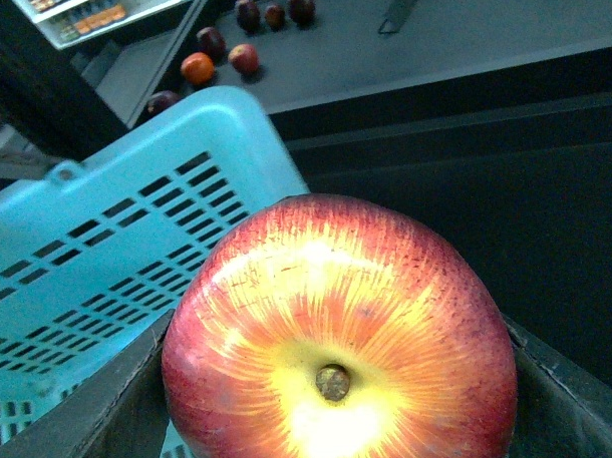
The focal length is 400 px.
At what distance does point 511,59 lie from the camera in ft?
2.02

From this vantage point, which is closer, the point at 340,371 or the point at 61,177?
the point at 340,371

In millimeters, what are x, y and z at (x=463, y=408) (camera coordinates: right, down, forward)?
(26, 29, 65)

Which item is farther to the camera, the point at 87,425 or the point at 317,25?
the point at 317,25

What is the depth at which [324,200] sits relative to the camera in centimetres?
7.7

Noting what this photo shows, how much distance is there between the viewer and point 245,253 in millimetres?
72

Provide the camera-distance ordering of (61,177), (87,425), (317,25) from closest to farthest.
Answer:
(87,425), (61,177), (317,25)

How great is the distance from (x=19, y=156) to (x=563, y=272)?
54.7cm

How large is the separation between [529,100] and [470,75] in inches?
4.25

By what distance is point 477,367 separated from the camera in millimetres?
65

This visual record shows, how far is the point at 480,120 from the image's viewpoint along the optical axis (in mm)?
578

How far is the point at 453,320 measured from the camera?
2.58 inches

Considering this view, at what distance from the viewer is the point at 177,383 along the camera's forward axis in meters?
0.07

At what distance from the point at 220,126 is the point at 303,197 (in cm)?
19.8

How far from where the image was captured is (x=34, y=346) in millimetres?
346

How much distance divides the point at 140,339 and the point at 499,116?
23.89 inches

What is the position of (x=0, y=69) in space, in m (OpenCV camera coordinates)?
(-0.510, -0.266, 0.660)
